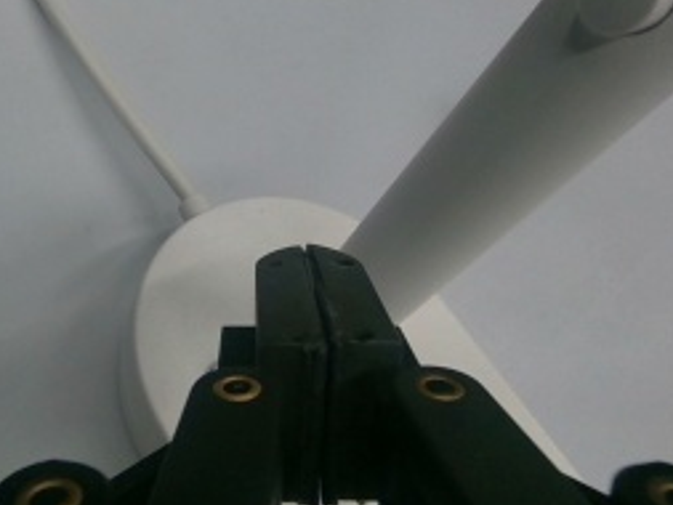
- distant one of the spot at (637, 261), the spot at (222, 134): spot at (637, 261)
- camera-to-spot at (14, 41) distance (millimeters): 205
- the spot at (626, 30) z distance from camera (millimeters): 73
- lens-to-spot at (147, 147) distance (millimeters): 191
